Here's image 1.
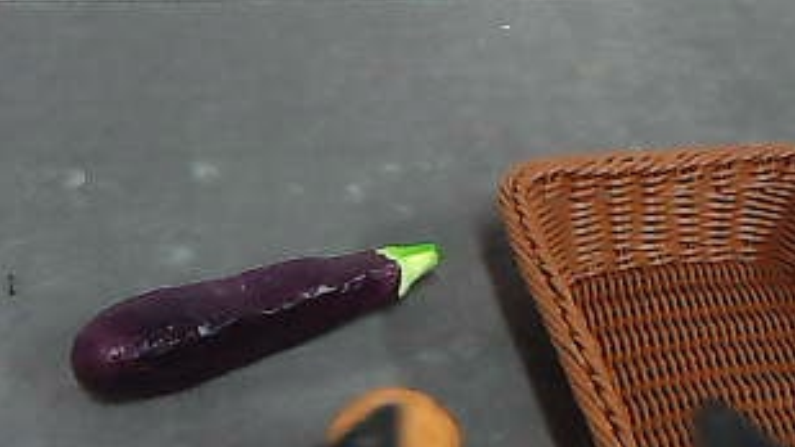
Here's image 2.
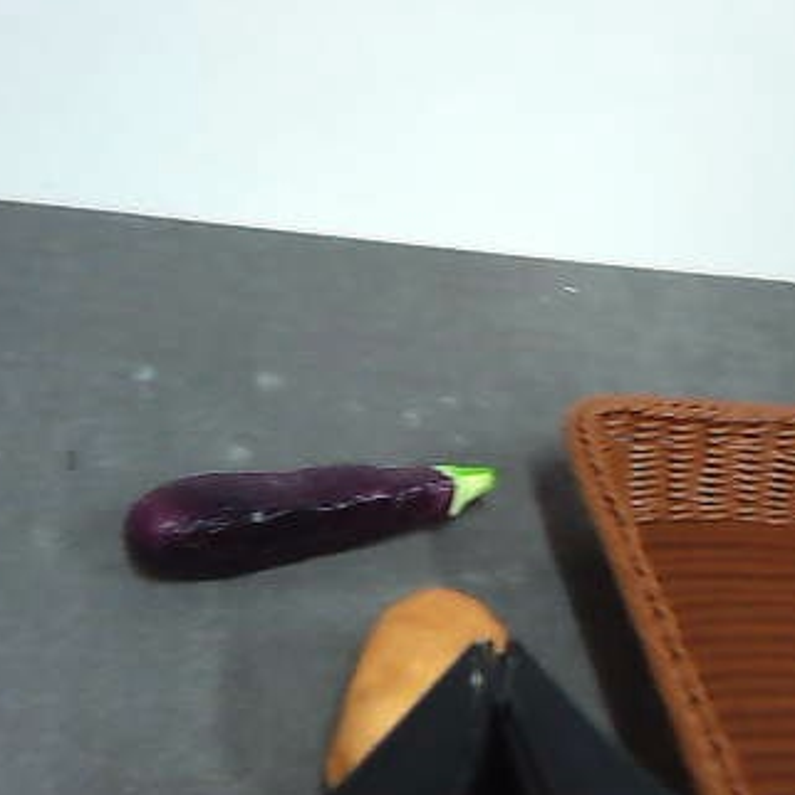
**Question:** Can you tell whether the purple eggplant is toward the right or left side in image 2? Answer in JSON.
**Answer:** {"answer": "left"}

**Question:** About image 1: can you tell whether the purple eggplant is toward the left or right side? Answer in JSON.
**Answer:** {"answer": "left"}

